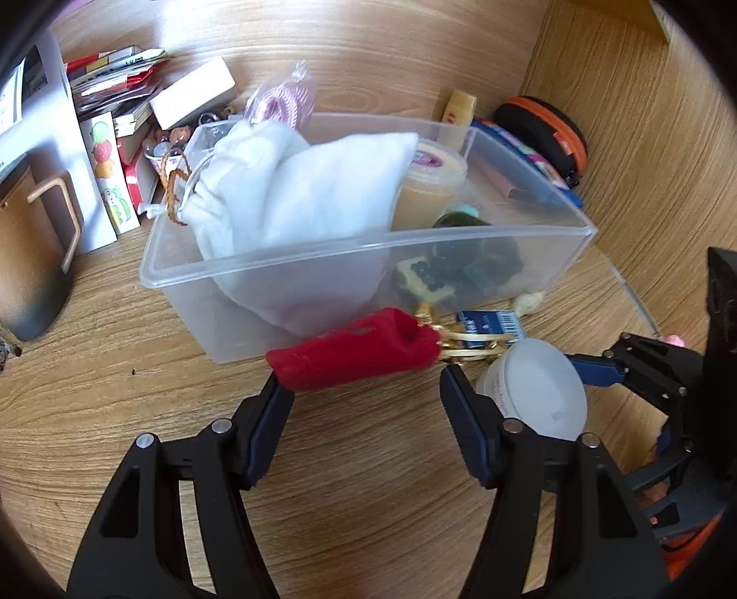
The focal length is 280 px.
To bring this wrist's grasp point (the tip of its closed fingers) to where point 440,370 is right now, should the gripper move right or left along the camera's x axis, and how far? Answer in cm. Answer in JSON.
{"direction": "right", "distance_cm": 4.1}

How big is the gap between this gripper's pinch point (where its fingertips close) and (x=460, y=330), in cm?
7.0

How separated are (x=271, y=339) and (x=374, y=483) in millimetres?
84

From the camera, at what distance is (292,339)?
0.449 feet

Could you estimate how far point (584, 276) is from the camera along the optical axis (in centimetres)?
25.0

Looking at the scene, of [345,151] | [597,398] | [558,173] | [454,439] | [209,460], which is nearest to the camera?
[209,460]

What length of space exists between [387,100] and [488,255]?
29.1 cm

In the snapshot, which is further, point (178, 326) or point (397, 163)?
point (178, 326)

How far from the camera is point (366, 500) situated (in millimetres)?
104

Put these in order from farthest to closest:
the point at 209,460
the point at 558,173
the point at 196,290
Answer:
the point at 558,173 > the point at 196,290 > the point at 209,460

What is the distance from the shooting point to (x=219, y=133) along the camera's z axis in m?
0.17

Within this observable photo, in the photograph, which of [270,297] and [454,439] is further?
[454,439]

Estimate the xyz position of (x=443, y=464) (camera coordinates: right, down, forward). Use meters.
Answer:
(0.038, 0.083, 0.120)

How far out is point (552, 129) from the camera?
10.31 inches

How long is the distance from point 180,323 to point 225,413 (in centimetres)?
6.3

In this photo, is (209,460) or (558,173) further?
(558,173)

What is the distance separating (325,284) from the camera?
10.6 centimetres

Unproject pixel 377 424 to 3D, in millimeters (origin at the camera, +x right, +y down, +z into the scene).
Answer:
(5, 62, 129)

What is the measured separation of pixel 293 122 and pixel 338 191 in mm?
66

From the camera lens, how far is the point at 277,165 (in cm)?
9.3

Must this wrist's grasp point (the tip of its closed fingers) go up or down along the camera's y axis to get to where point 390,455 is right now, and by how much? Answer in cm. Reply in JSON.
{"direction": "down", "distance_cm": 4.1}

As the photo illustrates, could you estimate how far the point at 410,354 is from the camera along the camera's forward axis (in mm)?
98

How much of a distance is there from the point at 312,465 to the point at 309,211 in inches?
4.25

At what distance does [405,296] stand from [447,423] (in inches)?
2.78

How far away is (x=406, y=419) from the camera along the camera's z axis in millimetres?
133

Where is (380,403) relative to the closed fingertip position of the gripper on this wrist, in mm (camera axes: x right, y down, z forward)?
(7, 19, 6)

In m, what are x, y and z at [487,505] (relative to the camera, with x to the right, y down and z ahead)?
(0.061, 0.106, 0.106)
